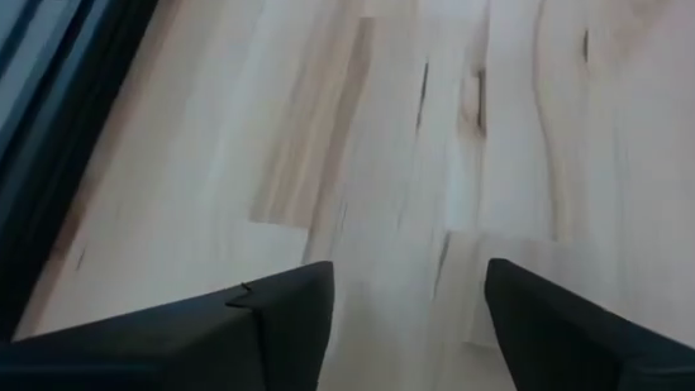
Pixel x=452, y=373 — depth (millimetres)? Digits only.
109
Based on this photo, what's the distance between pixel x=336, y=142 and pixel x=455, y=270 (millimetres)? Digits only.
58
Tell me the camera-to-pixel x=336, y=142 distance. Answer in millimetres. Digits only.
141
